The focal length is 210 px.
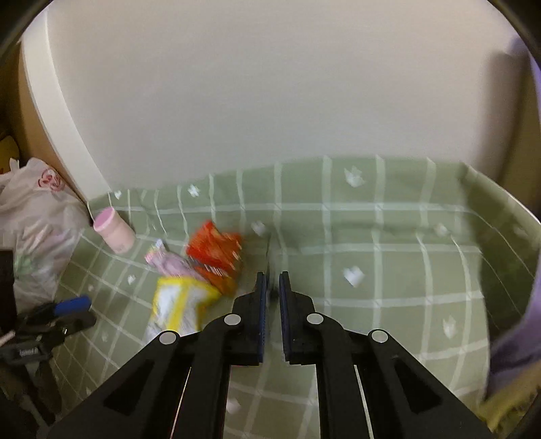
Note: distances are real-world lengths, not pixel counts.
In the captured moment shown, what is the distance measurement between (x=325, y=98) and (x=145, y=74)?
188mm

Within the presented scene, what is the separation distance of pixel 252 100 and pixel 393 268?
0.625 feet

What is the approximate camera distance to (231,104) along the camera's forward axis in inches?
6.67

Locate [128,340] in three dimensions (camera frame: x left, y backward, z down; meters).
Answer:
(0.173, -0.183, 0.138)

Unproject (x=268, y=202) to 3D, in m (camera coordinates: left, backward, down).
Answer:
(0.002, -0.200, -0.023)

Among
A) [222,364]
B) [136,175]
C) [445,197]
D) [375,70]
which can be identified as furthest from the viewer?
[136,175]

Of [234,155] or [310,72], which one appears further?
[234,155]

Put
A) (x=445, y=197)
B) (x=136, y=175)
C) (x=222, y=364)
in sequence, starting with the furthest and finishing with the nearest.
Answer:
(x=136, y=175)
(x=445, y=197)
(x=222, y=364)

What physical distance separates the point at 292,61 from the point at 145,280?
0.299 meters

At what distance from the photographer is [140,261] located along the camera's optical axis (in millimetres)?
263

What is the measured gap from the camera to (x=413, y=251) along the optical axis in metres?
0.149

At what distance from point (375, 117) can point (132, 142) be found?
0.292 m

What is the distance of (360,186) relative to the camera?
157 millimetres

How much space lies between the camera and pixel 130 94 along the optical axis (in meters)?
0.167

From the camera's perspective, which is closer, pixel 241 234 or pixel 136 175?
pixel 241 234

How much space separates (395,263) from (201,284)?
0.608ft

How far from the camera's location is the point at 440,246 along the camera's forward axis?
0.468ft

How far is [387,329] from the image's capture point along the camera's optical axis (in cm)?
13.9

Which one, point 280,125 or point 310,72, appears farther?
point 280,125

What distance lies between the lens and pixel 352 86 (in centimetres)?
13.2

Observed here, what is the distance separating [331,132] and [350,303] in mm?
152

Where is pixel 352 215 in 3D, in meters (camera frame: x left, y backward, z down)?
(-0.068, -0.165, -0.009)

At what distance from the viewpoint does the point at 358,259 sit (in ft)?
0.542
